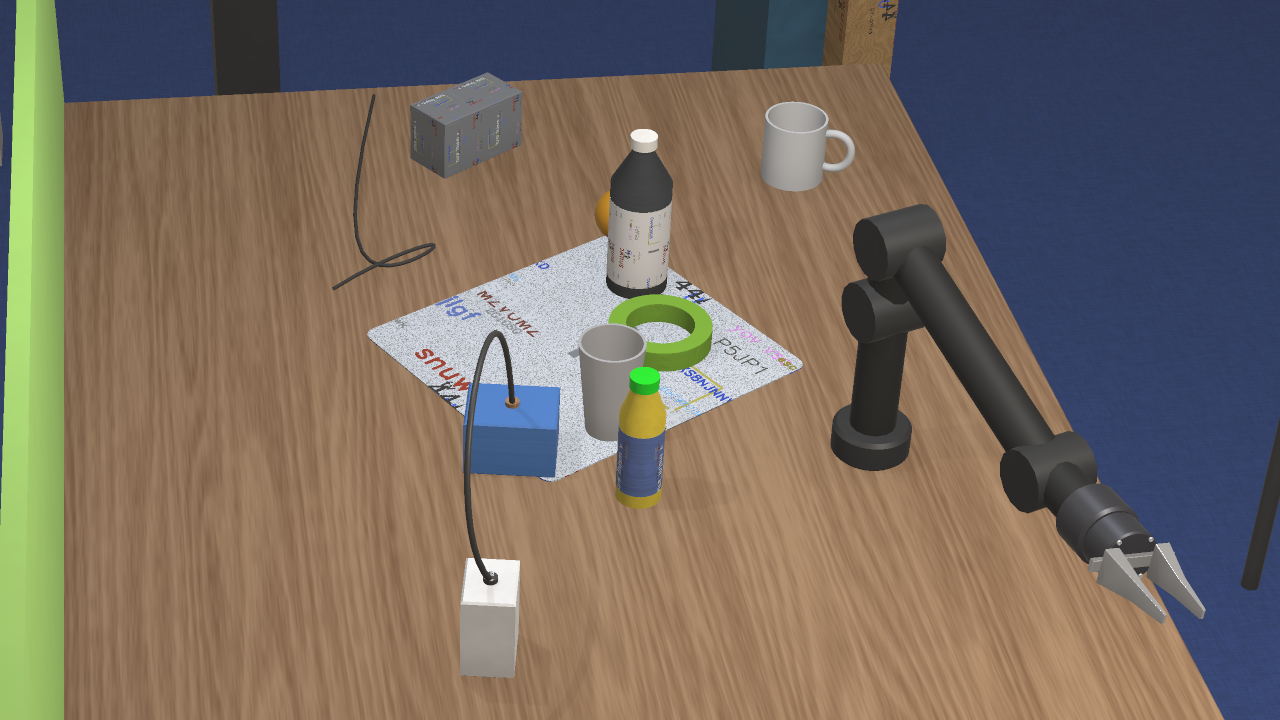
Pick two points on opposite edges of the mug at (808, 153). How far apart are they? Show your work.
Actual size ≈ 10.7 cm
Endpoints: (808, 104), (808, 189)
Size in pixels = 189 − 104 = 85 px
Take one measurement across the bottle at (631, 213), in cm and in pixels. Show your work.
Actual size ≈ 6.9 cm
Endpoints: (609, 212), (670, 215)
Size in pixels = √((670 − 609)² + (215 − 212)²) = 61 px
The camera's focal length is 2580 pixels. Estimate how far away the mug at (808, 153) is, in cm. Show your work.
Distance from the camera = focal length × actual size ÷ size in pixels = 2580 × 10.7 ÷ 85 = 324.8 cm
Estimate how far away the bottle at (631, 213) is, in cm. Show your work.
Distance from the camera = focal length × actual size ÷ size in pixels = 2580 × 6.9 ÷ 61 = 291.8 cm
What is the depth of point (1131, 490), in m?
4.21
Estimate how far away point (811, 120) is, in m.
3.15
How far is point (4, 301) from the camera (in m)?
4.50
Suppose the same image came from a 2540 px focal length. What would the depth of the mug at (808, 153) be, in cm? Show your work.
Distance from the camera = focal length × actual size ÷ size in pixels = 2540 × 10.7 ÷ 85 = 319.7 cm
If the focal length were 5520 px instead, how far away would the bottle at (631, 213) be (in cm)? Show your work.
Distance from the camera = focal length × actual size ÷ size in pixels = 5520 × 6.9 ÷ 61 = 624.4 cm
